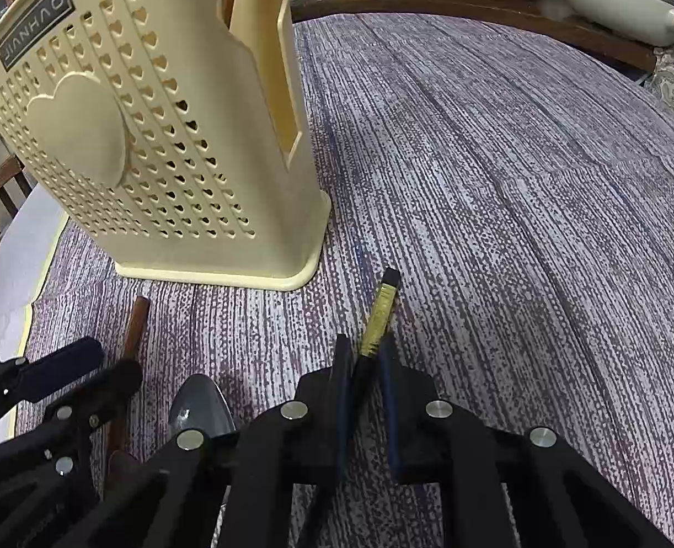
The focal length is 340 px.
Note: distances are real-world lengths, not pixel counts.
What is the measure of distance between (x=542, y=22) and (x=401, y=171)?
1.652 feet

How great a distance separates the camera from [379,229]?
162mm

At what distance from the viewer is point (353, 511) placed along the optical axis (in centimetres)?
9.7

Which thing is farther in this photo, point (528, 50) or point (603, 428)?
point (528, 50)

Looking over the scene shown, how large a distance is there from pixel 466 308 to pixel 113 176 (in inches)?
5.84

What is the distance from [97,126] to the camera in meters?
0.081

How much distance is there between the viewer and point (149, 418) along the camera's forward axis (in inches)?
4.99

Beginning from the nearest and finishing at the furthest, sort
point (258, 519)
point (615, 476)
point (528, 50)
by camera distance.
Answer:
point (258, 519)
point (615, 476)
point (528, 50)

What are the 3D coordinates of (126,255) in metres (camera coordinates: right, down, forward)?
(-0.116, -0.009, 0.161)

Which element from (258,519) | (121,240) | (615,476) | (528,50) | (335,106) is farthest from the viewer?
(528,50)

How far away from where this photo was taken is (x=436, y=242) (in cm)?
15.2

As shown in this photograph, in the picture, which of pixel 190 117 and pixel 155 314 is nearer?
pixel 190 117

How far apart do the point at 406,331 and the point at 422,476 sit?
70 millimetres

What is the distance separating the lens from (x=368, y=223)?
0.543 feet

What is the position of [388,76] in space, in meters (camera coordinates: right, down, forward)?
(0.041, -0.167, 0.251)

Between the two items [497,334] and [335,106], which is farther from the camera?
[335,106]

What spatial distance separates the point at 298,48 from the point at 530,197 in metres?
0.321

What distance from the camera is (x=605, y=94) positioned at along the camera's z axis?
211mm

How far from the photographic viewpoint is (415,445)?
0.233ft

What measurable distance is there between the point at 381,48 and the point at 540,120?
0.193 m

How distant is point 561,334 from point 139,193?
17.7 cm

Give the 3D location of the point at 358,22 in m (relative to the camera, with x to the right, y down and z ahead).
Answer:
(0.023, -0.340, 0.370)

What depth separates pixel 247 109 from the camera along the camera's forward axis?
85mm
